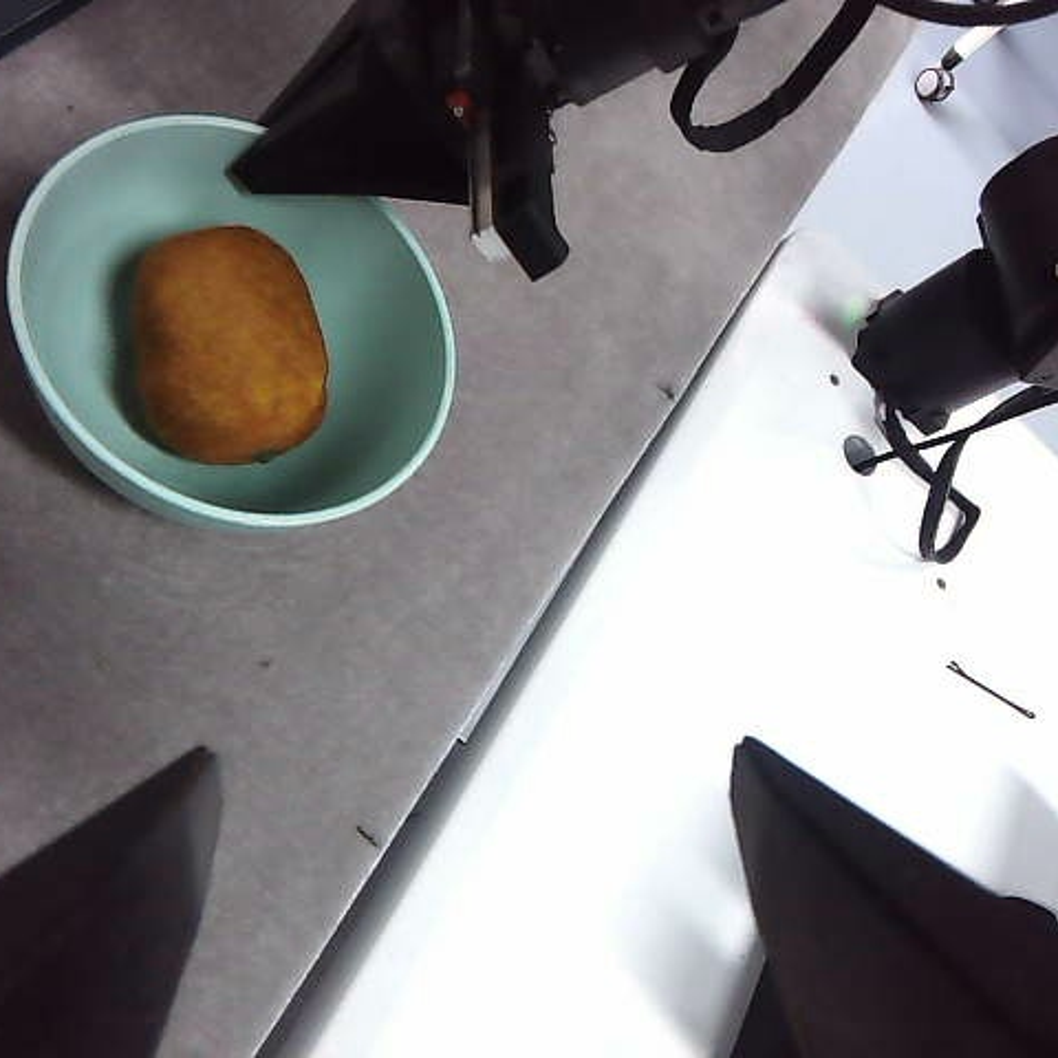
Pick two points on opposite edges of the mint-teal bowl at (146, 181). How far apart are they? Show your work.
Physical size: about 11.8 cm
Opposite edges: (24, 209), (426, 456)
Size in the image = sqrt((426 - 24)^2 + (456 - 209)^2) = 472 px
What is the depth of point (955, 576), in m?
0.47
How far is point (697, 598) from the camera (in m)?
0.39
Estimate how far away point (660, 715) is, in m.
0.36
